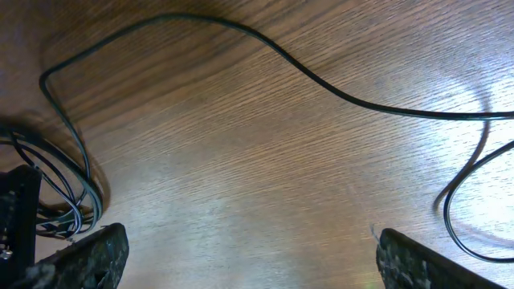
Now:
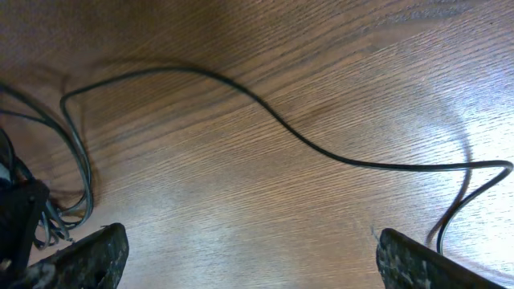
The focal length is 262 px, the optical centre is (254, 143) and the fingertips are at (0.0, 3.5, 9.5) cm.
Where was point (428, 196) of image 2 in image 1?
[424, 157]
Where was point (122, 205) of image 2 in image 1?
[108, 180]
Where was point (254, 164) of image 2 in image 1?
[241, 131]
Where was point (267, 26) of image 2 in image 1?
out of view
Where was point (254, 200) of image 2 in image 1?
[243, 169]
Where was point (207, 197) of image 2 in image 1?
[195, 168]
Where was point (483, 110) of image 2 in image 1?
[486, 60]
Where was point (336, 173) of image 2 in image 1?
[328, 137]
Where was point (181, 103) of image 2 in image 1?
[160, 66]
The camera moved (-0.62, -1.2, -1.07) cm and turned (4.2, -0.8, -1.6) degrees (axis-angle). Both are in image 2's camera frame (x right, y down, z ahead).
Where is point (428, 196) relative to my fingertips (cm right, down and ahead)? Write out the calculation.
Same point in image 1: (424, 157)
Lens distortion: small
Corrected for the turn = (424, 157) rotated by (-4.2, 0.8, 1.6) degrees = (430, 181)
Parallax in y = 181 - 196 = -15 px
Pixels from centre = 181 - 143 = 38 px
Depth = (focal length * move down - pixels from centre * move ahead) / parallax = (262 * (-1.2) - 38 * (-1.07)) / (-15) = (-314.4 - (-40.66)) / (-15) = -273.74 / (-15) = 18.2 cm
Right of the camera = (x - centre x) * depth / focal length = (428 - 254) * 18.2 / 262 = 12.1 cm
Down from the camera = (y - centre y) * depth / focal length = (196 - 143) * 18.2 / 262 = 3.7 cm
From the fingertips = (right, down, depth) - fingertips = (12.1, 3.7, 18.2) - (0.0, 3.5, 9.5) = (12.1, 0.2, 8.7) cm
Would the fingertips close on that exact spot? no
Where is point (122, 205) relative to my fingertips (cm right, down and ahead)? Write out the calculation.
Same point in image 1: (108, 180)
Lens distortion: small
Corrected for the turn = (108, 180) rotated by (-4.2, 0.8, 1.6) degrees = (110, 195)
Parallax in x = 110 - 122 = -12 px
Pixels from centre = 110 - 254 = -144 px
Depth = (focal length * move right - pixels from centre * move ahead) / parallax = (262 * (-0.62) - (-144) * (-1.07)) / (-12) = (-162.44 - 154.08) / (-12) = -316.52 / (-12) = 26.4 cm
Right of the camera ≈ -13.5 cm
Down from the camera ≈ 6.2 cm
From the fingertips = (right, down, depth) - fingertips = (-13.5, 6.2, 26.4) - (0.0, 3.5, 9.5) = (-13.5, 2.7, 16.9) cm
Would the fingertips close on that exact spot? no
